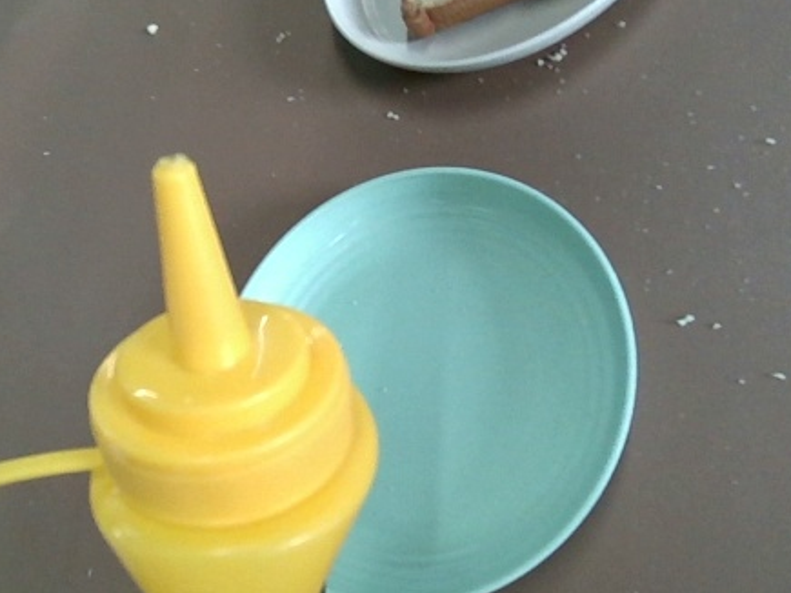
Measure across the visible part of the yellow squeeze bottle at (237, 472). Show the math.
Actual size ≈ 3.8 cm
Edges: (93, 430), (358, 507)
Size in the image = √((358 - 93)² + (507 - 430)²) = 276 px
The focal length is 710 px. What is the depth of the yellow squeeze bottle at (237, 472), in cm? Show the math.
Distance from the camera = focal length × actual size / size in the image = 710 × 3.8 / 276 = 9.8 cm
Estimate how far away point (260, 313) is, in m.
0.101
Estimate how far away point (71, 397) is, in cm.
44.3
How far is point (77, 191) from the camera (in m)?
0.505
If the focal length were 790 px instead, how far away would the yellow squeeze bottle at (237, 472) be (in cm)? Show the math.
Distance from the camera = focal length × actual size / size in the image = 790 × 3.8 / 276 = 10.9 cm
